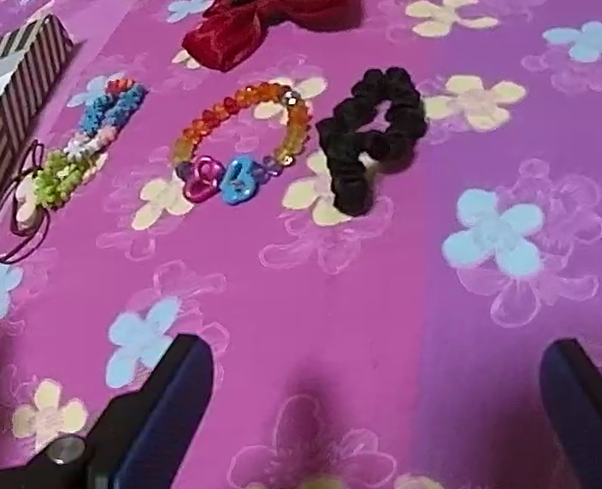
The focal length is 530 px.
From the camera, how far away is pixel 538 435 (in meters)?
0.135

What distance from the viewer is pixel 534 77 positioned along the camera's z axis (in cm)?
21.0

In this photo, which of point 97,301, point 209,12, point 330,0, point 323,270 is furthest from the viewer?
point 209,12

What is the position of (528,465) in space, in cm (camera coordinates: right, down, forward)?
(6.4, 6.6, 13.2)

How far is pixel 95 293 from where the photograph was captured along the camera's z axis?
0.741ft

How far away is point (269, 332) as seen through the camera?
186 millimetres

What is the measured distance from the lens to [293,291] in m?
0.192

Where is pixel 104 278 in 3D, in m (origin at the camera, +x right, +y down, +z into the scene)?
(-0.091, 0.016, 0.230)

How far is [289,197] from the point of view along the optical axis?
0.715 feet

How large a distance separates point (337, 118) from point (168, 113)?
0.113 m

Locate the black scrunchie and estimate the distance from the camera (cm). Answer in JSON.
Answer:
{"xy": [375, 135], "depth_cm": 20.2}

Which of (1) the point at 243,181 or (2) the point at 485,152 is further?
(1) the point at 243,181

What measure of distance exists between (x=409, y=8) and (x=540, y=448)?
23.5 cm

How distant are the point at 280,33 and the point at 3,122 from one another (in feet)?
0.641

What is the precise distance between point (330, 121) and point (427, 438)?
5.27 inches

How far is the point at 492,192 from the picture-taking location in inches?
7.30

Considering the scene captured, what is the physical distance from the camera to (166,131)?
273 millimetres

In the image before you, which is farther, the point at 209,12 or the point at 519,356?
the point at 209,12
